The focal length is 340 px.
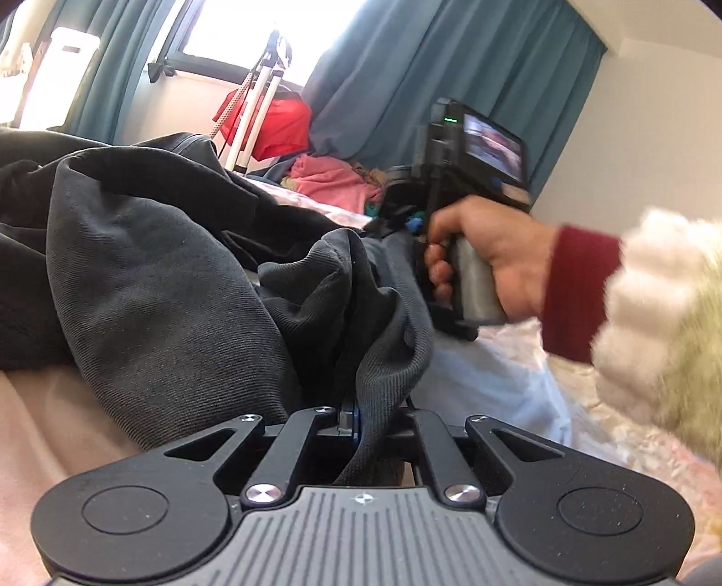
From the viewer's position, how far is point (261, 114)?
1.091m

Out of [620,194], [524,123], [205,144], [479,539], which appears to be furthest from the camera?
[524,123]

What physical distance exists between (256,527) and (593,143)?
2.253 metres

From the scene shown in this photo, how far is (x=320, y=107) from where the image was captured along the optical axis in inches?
54.85

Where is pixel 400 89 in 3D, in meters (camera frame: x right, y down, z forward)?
(0.189, -0.980, 1.422)

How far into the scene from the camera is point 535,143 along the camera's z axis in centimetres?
169.1

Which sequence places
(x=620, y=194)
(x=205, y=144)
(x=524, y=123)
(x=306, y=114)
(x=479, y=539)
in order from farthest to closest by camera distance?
1. (x=524, y=123)
2. (x=620, y=194)
3. (x=306, y=114)
4. (x=205, y=144)
5. (x=479, y=539)

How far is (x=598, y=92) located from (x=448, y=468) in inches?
96.70

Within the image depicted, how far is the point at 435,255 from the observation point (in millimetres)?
259

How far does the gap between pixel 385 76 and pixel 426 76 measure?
21.4cm

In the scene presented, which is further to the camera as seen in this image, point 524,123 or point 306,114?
point 524,123

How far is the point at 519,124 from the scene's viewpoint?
63.18 inches

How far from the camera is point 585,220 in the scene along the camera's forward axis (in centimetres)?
155.4

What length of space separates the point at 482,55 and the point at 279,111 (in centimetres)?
107.6

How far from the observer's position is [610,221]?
55.36 inches

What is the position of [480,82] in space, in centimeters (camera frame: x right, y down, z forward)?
(62.3, -111.6, 146.8)

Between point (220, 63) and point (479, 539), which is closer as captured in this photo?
point (479, 539)

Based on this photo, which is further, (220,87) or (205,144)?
(220,87)

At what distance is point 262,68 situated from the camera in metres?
0.895

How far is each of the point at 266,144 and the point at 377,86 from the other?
0.628m

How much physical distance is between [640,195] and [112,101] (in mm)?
2663

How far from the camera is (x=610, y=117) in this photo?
1420 millimetres

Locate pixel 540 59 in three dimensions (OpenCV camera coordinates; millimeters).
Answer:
(1033, -1370, 1419)
